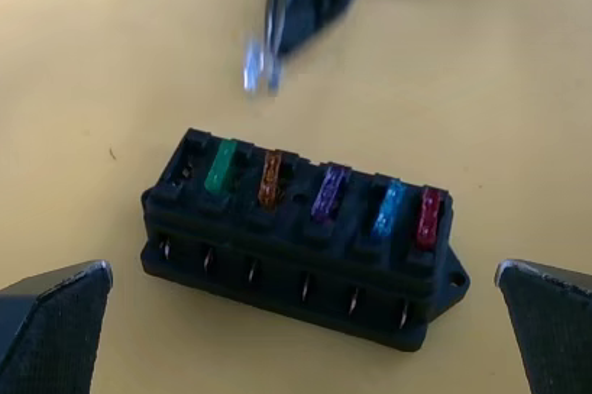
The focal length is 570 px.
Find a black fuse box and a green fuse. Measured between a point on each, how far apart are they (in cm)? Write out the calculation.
Black fuse box: at (333, 246), depth ≈ 16.2 cm
Green fuse: at (217, 178), depth ≈ 17.1 cm
Difference across the image ≈ 3.9 cm
Depth difference = 17.1 − 16.2 = 0.9 cm
Total distance = √(difference across the image² + depth difference²) = √(3.9² + 0.9²) = 4.0 cm
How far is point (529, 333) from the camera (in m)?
0.092
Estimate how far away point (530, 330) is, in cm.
9.2
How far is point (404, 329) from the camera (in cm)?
16.8
